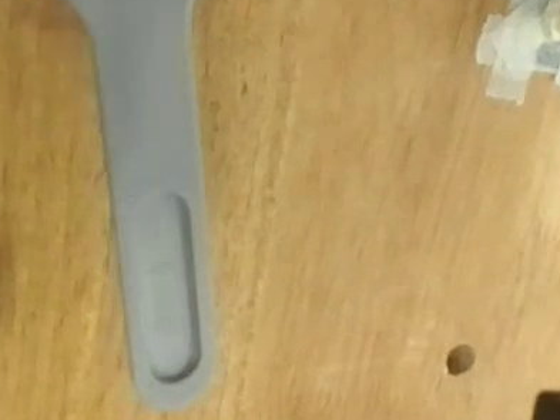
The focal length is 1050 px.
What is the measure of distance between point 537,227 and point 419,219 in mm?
40

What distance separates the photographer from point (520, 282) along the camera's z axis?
1.069 feet

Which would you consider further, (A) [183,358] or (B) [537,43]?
(B) [537,43]

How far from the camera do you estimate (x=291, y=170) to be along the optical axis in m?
0.280

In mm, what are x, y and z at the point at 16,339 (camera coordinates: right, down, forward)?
(-65, 32, 252)

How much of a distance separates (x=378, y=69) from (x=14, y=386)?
12.5cm

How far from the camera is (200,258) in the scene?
8.18 inches

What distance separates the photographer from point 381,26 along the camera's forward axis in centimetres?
28.4

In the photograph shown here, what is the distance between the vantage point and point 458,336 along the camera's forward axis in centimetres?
32.0

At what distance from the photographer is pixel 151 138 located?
7.68 inches

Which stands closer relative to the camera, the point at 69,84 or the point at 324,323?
the point at 69,84

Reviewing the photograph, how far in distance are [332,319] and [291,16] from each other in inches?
3.28

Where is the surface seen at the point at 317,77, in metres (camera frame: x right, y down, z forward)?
(0.008, -0.033, 0.278)

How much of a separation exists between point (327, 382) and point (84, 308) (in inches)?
3.06

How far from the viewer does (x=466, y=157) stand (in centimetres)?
30.6

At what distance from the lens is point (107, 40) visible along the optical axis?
0.611ft

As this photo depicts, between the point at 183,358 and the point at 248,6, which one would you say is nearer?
the point at 183,358

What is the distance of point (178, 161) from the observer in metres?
0.199

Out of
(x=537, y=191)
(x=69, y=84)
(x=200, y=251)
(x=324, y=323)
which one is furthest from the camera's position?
(x=537, y=191)

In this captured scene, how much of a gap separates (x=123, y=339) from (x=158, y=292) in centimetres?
6.4

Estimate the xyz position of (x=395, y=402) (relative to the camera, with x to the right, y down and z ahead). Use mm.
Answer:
(32, 56, 314)

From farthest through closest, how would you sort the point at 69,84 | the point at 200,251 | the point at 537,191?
the point at 537,191 → the point at 69,84 → the point at 200,251
